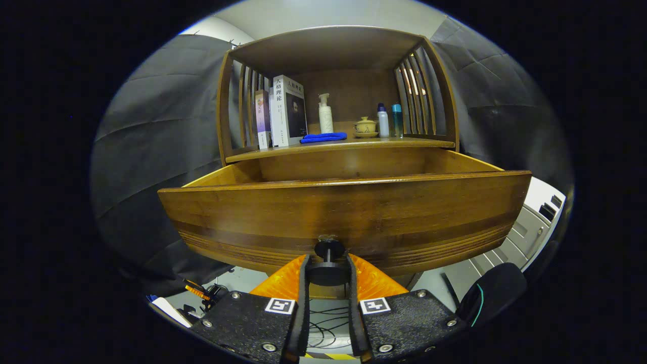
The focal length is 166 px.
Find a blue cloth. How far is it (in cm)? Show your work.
Location: (323, 138)
Edge pixels: (300, 140), (347, 135)
Size in the image = sqrt((347 - 300)^2 + (140 - 135)^2) = 47 px
Physical size: about 14.6 cm
Distance = focal length * physical size / size in the image = 166 * 14.6 / 47 = 51.6 cm
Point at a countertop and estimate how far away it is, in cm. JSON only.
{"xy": [400, 143], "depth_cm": 28.9}
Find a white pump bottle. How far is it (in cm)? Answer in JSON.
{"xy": [325, 115], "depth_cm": 50.5}
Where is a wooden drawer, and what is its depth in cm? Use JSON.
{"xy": [344, 218], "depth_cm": 14.2}
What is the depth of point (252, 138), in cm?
46.0
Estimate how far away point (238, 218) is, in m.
0.153
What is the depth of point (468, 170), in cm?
20.9
